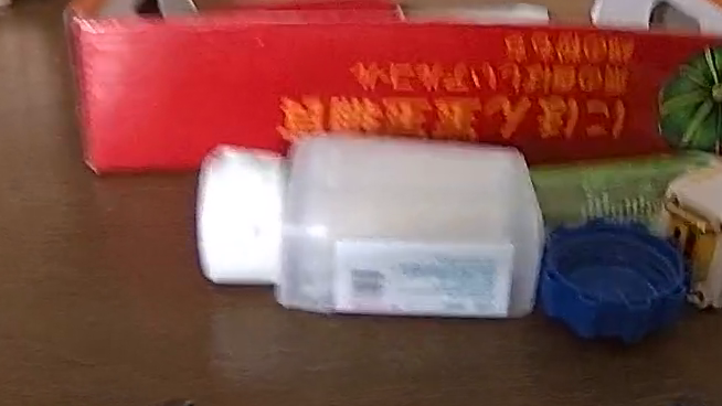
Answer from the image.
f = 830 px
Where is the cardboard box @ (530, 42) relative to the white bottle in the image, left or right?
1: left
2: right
2

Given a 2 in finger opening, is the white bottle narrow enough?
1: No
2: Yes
1

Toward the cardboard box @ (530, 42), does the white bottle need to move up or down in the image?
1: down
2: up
2

